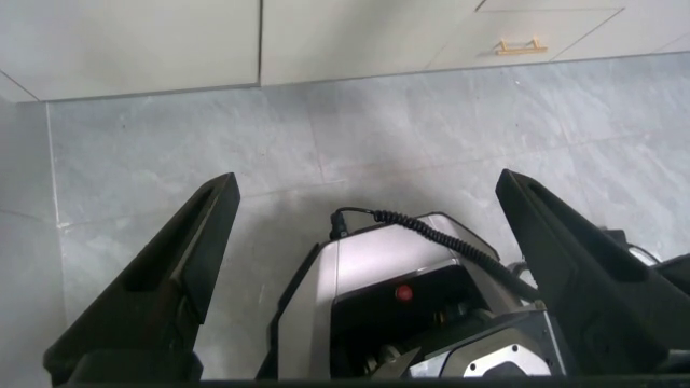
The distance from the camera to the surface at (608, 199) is 1.141 meters.
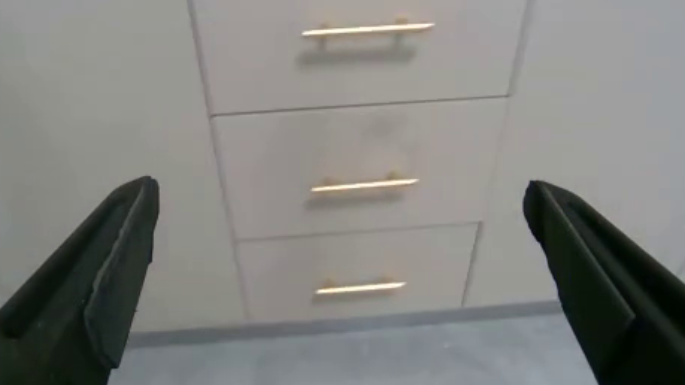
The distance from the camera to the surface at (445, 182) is 0.771 meters.
